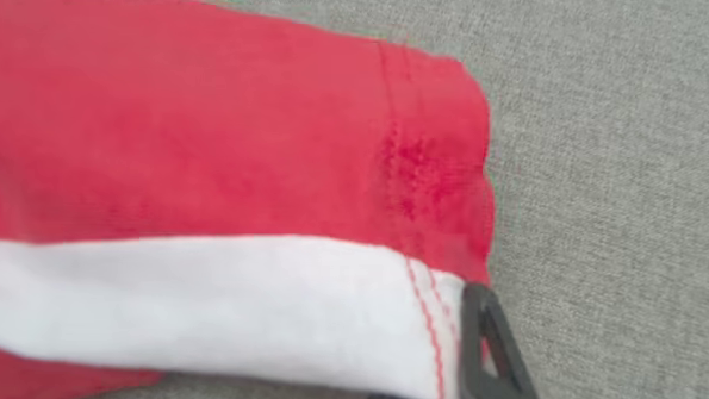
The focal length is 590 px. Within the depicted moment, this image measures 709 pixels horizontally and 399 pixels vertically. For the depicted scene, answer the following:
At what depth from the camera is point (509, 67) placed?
0.18m

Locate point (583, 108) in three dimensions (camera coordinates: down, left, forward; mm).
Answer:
(-27, -68, 168)

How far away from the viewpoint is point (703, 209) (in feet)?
0.49

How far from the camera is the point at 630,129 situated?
0.16 meters

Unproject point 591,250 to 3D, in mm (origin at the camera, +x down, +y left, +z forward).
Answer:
(13, -61, 146)

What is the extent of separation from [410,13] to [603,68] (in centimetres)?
6.5

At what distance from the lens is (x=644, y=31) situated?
0.606ft

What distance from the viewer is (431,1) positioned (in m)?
0.20

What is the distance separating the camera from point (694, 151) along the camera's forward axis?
0.521ft

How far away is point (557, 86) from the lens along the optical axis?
0.17 metres

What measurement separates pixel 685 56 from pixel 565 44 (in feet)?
0.13

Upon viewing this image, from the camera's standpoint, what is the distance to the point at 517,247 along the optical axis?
14.8 cm

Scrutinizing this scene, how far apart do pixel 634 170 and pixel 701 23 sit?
7.2 centimetres

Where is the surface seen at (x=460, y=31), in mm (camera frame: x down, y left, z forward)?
(-54, -34, 188)

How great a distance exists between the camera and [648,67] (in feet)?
0.58
